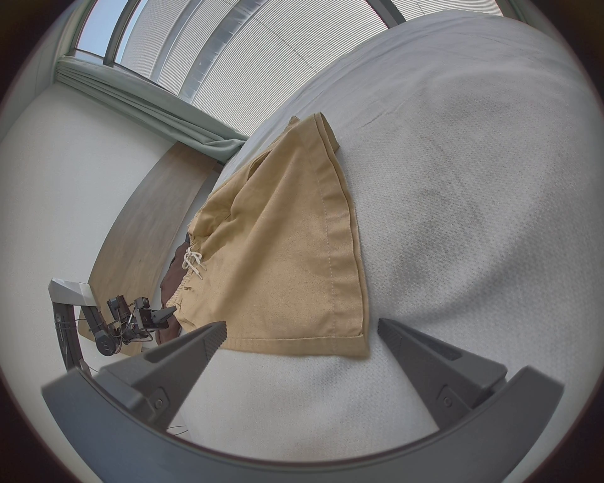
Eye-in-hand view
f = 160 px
The camera sees pixel x=448, y=218 at a depth of 63 mm.
The camera sees pixel x=159, y=300 at a depth of 690 mm.
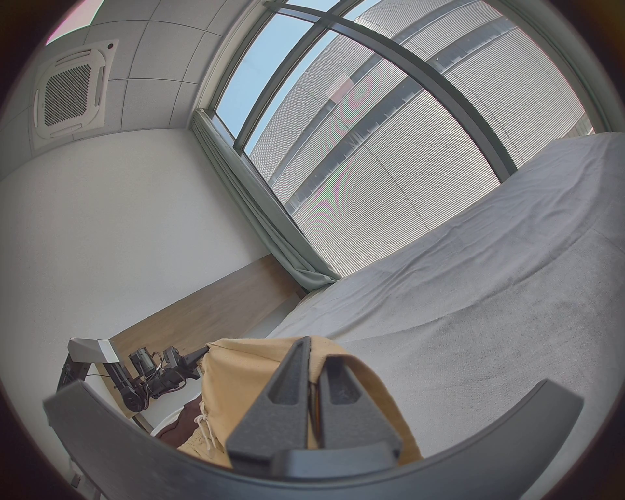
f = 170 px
The camera sees pixel x=327, y=229 at a depth of 1225 mm.
The camera sees pixel x=193, y=289 at a depth of 943 mm.
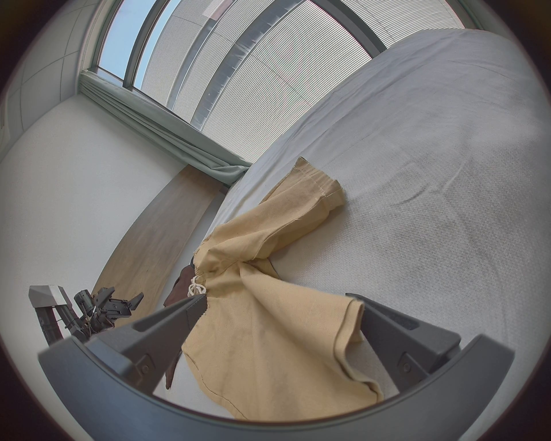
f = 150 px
The camera sees pixel x=231, y=309 at a depth of 214 mm.
The camera sees pixel x=337, y=96 at a depth of 468 mm.
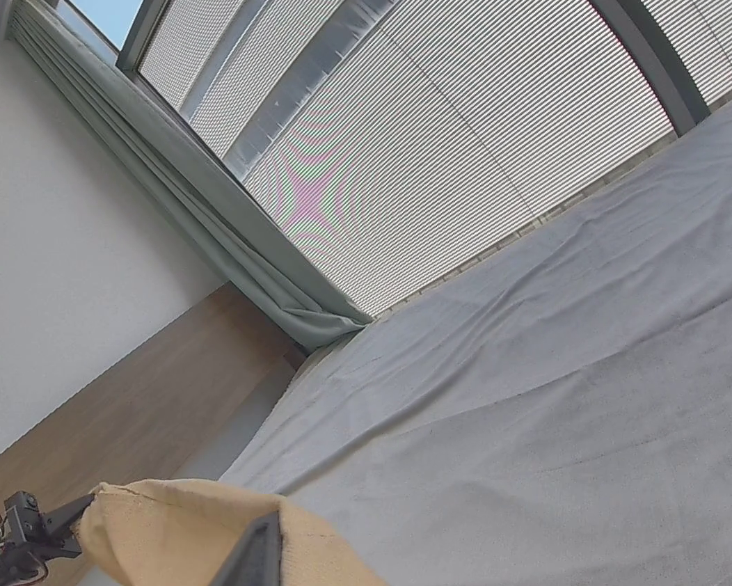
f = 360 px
The camera sees pixel x=128, y=401 at a depth of 913 mm.
The camera sees pixel x=66, y=332 at a depth of 900 mm.
